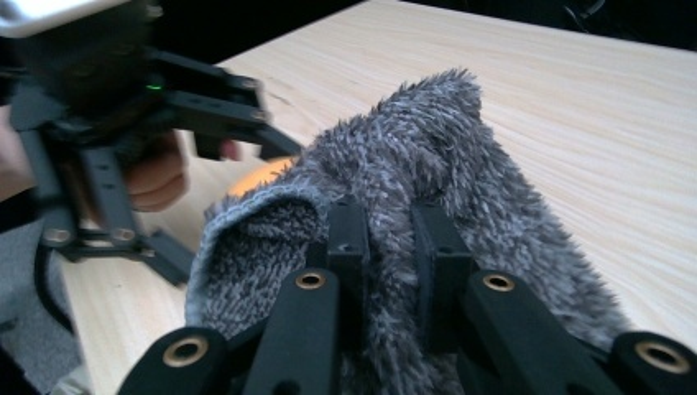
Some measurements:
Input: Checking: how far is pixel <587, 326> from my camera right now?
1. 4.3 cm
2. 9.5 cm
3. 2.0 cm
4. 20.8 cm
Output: 2
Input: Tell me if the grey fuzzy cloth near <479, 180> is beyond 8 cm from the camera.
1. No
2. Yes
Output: 2
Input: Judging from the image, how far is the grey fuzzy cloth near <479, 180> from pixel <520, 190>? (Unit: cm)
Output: 1.5 cm
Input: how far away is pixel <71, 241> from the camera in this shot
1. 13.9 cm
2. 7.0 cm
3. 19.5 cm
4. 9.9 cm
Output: 1
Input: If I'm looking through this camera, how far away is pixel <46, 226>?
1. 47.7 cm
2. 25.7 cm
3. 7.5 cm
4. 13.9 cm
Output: 4
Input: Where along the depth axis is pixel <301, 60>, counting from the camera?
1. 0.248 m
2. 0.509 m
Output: 2
